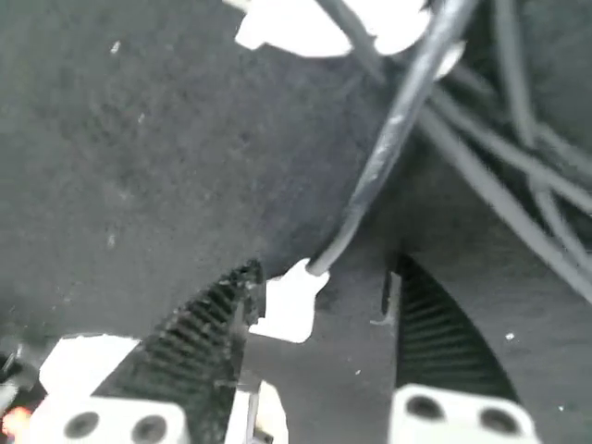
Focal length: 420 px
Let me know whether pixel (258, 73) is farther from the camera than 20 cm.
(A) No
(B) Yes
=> (A) No
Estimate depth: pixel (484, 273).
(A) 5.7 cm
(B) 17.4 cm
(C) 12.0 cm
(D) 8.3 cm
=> (C) 12.0 cm
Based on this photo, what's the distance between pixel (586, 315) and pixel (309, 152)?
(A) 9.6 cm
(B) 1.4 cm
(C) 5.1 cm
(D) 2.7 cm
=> (A) 9.6 cm
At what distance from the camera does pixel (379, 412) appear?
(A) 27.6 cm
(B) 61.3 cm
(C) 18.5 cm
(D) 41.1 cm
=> (C) 18.5 cm
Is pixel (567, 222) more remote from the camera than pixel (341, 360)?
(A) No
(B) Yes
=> (A) No
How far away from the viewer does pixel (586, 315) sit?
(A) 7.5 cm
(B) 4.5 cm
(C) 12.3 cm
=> (C) 12.3 cm
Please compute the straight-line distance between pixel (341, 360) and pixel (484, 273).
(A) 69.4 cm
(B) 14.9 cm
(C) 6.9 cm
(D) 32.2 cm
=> (C) 6.9 cm
